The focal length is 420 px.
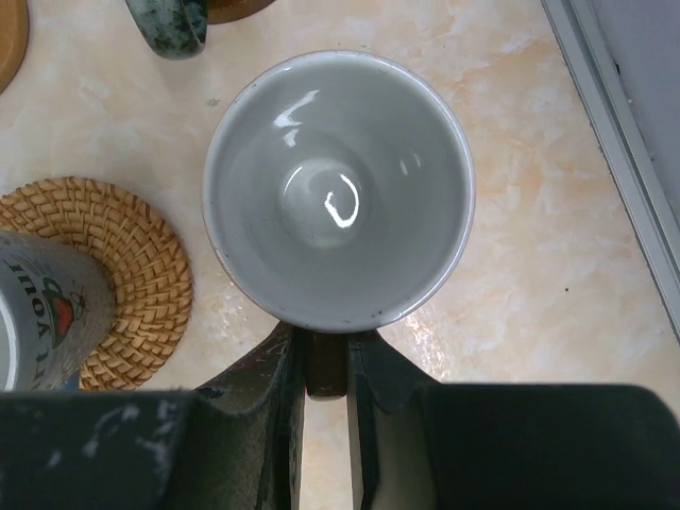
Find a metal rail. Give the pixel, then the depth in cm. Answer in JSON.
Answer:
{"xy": [627, 160], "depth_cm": 21.1}

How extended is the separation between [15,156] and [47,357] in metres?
0.126

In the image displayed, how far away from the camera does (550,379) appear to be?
8.41 inches

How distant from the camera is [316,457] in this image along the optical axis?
0.681 feet

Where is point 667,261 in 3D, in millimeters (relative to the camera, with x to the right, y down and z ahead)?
(172, 2, 216)

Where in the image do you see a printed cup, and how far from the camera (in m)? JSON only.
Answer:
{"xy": [43, 308], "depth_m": 0.118}

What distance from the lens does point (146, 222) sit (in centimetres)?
19.3

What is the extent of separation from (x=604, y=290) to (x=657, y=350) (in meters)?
0.044

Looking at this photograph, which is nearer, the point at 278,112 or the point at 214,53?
the point at 278,112

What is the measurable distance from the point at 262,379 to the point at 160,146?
0.155m

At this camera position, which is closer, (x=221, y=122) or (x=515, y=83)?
(x=221, y=122)

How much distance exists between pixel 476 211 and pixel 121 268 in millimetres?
173

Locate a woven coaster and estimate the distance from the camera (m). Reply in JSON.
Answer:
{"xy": [129, 266], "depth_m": 0.193}

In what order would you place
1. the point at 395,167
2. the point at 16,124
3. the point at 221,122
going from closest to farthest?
the point at 221,122, the point at 395,167, the point at 16,124

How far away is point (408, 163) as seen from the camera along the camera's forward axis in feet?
0.374

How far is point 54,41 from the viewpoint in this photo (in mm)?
192

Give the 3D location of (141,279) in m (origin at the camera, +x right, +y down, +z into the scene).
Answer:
(-0.093, 0.010, 0.194)

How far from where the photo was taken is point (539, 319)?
8.34 inches

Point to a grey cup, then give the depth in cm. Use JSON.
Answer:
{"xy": [337, 190], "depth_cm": 12.8}

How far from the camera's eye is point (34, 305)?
11.5cm

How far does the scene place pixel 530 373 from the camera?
21.3 centimetres
